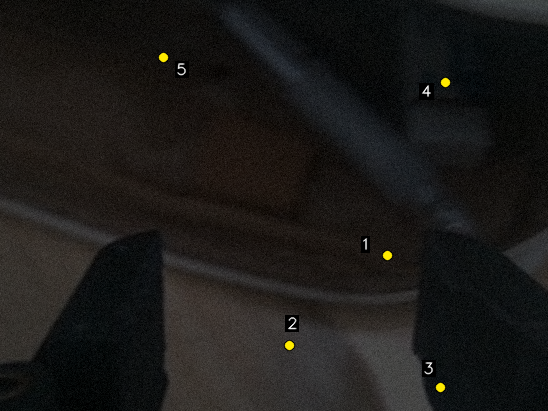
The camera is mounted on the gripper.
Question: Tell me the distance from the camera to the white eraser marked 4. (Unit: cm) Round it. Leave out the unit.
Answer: 14

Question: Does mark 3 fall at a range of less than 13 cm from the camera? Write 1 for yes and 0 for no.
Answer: 1

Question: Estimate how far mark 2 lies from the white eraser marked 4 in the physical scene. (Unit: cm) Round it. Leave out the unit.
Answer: 7

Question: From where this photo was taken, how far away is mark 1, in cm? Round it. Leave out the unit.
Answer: 13

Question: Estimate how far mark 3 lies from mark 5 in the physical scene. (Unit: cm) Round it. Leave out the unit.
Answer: 11

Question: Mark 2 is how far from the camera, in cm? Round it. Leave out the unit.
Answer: 14

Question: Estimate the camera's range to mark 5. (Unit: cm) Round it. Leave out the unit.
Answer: 16

